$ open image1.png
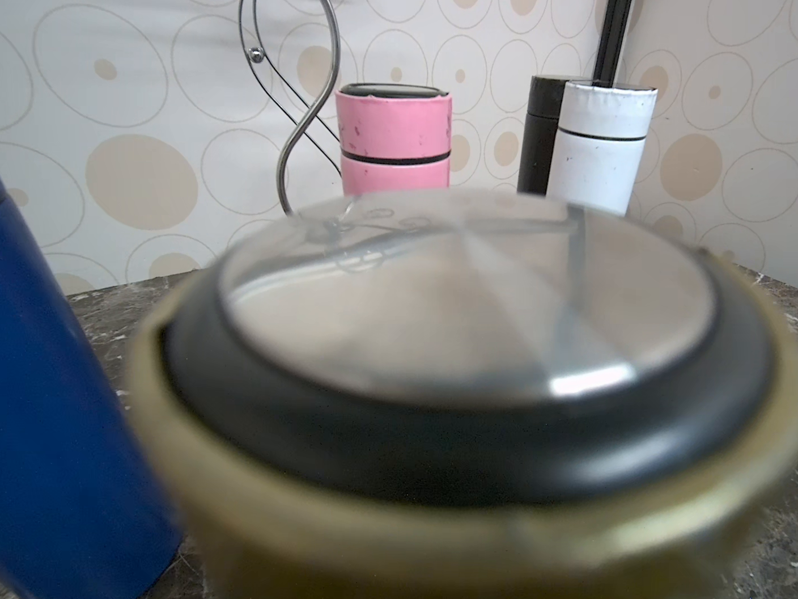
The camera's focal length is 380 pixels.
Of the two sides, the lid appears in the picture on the right.
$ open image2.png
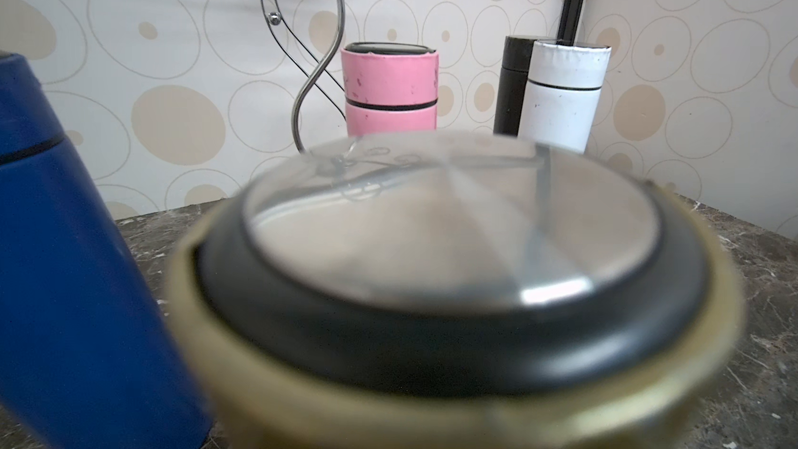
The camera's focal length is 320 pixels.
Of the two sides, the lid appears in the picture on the right.
